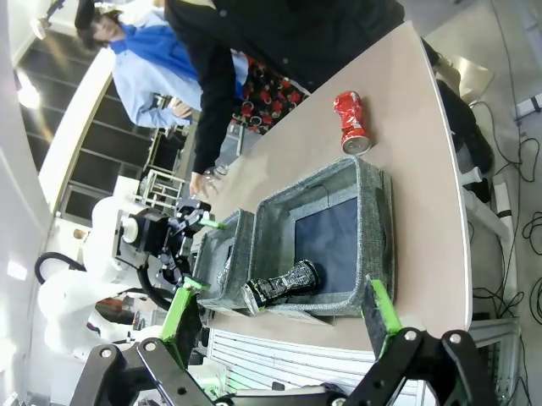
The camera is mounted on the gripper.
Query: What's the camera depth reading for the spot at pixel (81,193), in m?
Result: Looks like 5.46 m.
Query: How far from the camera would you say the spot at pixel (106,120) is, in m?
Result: Approximately 5.73 m.
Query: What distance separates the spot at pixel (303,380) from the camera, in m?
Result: Looks like 0.68 m.
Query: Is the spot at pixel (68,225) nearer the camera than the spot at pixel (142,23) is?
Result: no
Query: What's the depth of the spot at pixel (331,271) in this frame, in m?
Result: Around 0.52 m.
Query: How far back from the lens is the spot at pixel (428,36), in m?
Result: It's roughly 1.50 m from the lens.
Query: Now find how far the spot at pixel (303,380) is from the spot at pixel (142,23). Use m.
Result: Looks like 1.56 m.
